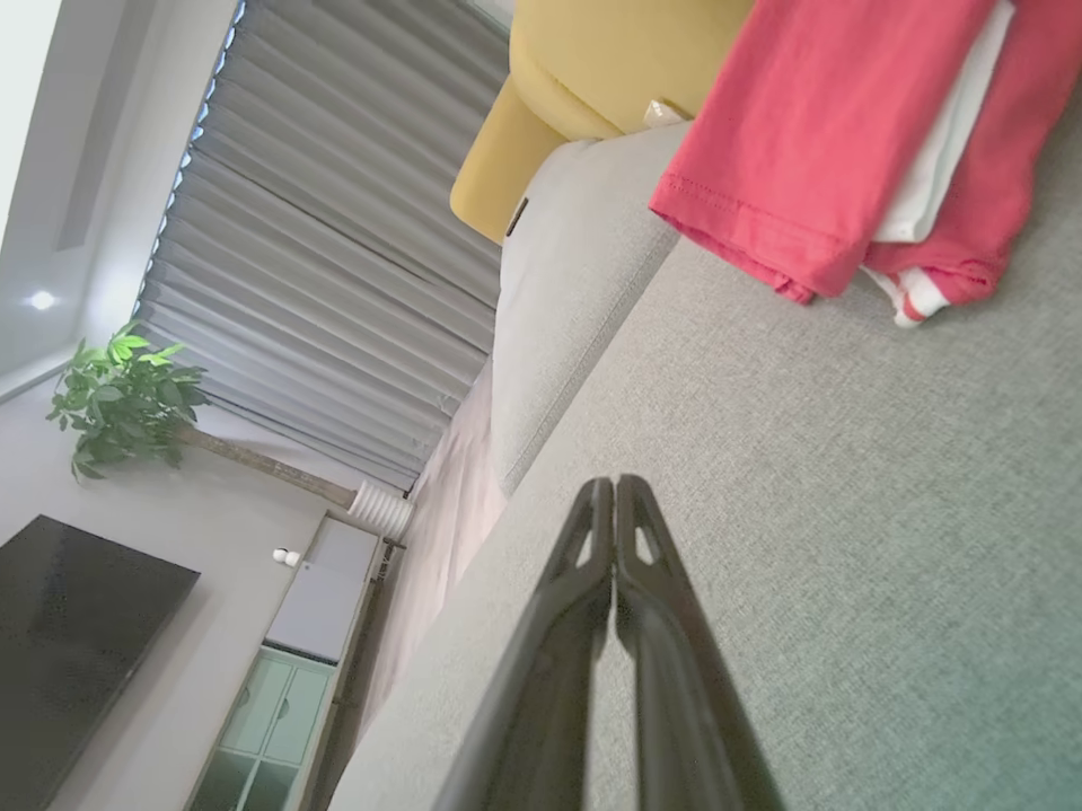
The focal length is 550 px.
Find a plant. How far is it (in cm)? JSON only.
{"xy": [124, 397], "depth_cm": 294.7}
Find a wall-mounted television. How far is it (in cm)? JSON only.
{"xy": [14, 662], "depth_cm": 189.9}
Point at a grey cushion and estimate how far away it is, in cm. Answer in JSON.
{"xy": [586, 248], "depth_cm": 74.8}
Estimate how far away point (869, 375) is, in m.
0.184
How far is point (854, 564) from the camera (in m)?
0.160
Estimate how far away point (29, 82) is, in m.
2.136
